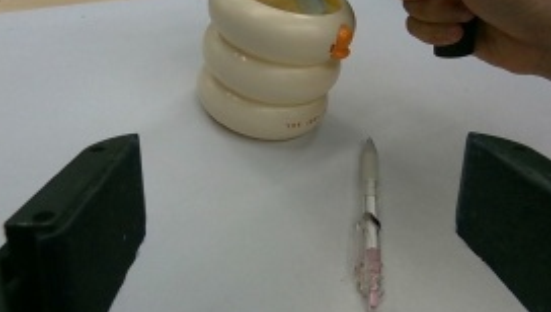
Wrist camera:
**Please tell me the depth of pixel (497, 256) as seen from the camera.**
Measured from the camera, pixel (497, 256) is 9.7 centimeters away.

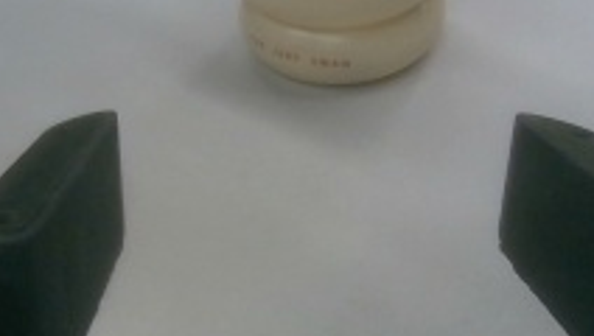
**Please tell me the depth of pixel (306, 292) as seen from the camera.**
Measured from the camera, pixel (306, 292) is 21.9 centimeters away.

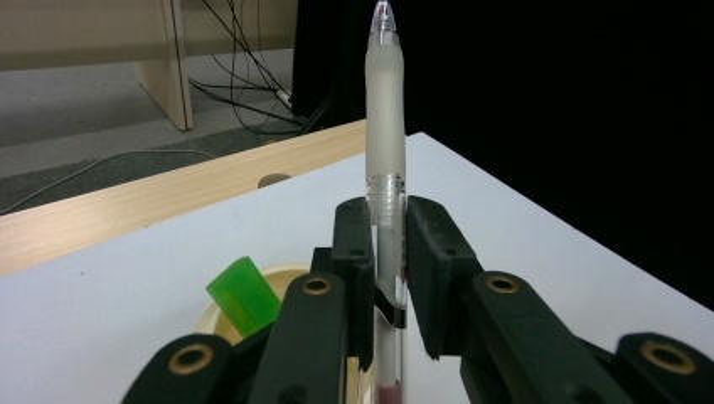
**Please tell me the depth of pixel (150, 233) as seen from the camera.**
Measured from the camera, pixel (150, 233) is 32.5 centimeters away.

